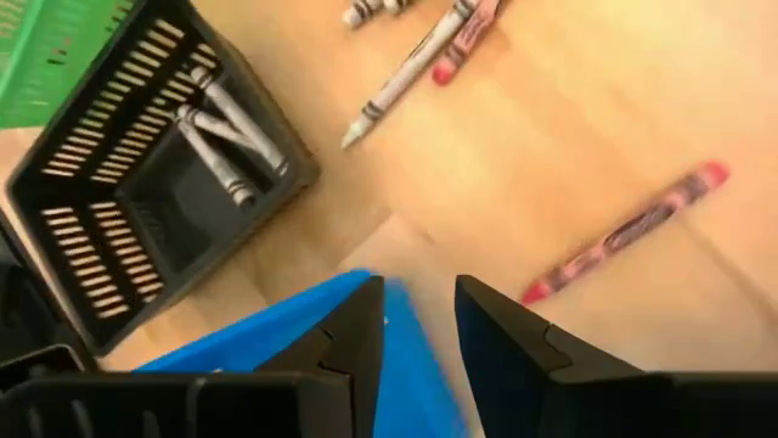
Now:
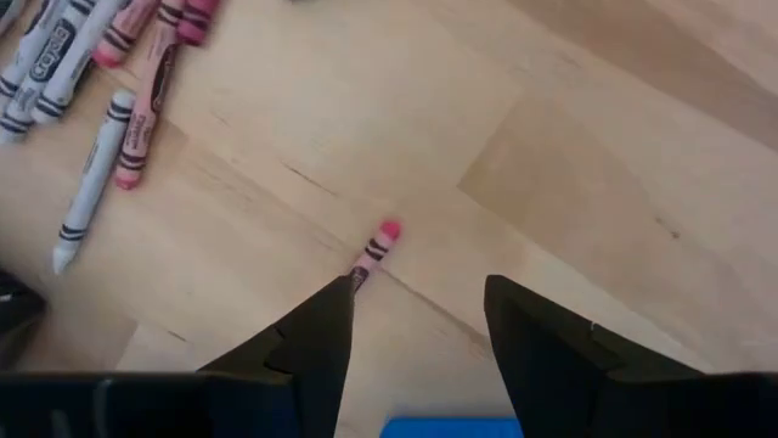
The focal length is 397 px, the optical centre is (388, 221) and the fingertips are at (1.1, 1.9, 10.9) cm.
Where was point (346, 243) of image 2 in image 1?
[646, 176]
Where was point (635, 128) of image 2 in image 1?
out of view
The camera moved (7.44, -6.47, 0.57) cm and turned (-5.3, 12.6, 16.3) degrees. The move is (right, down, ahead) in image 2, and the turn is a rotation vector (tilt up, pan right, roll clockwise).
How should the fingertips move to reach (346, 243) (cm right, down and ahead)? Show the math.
In image 1: (646, 176)
Lens distortion: small
Corrected for the turn = (646, 176) rotated by (5.3, -12.6, -16.3) degrees = (516, 92)
Shift in x = 516 − 346 = 170 px
Pixels from centre = 516 − 388 = 128 px
Depth = (focal length × move right − pixels from centre × move ahead) ÷ shift = (397 × 7.44 − 128 × 0.57) ÷ 170 = (2953.68 − 72.96) ÷ 170 = 2880.72 ÷ 170 = 16.9 cm
Right of the camera = (x − centre x) × depth ÷ focal length = (346 − 388) × 16.9 ÷ 397 = -1.8 cm
Down from the camera = (y − centre y) × depth ÷ focal length = (243 − 221) × 16.9 ÷ 397 = 0.9 cm
Offset = (right, down, depth) − fingertips = (-1.8, 0.9, 16.9) − (1.1, 1.9, 10.9) = (-2.9, -1.0, 6.0) cm
Is that point where the fingertips would close? no
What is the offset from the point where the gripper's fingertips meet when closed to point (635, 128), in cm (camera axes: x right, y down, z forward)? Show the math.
In image 1: out of view, so can't triangulate
Estimated depth ≈ 14.5 cm
Right of the camera = (x − centre x) × depth ÷ focal length = (635 − 388) × 14.5 ÷ 397 = 9.0 cm
Down from the camera = (y − centre y) × depth ÷ focal length = (128 − 221) × 14.5 ÷ 397 = -3.4 cm
Offset = (right, down, depth) − fingertips = (9.0, -3.4, 14.5) − (1.1, 1.9, 10.9) = (7.9, -5.3, 3.6) cm
Is that point where the fingertips would close? no
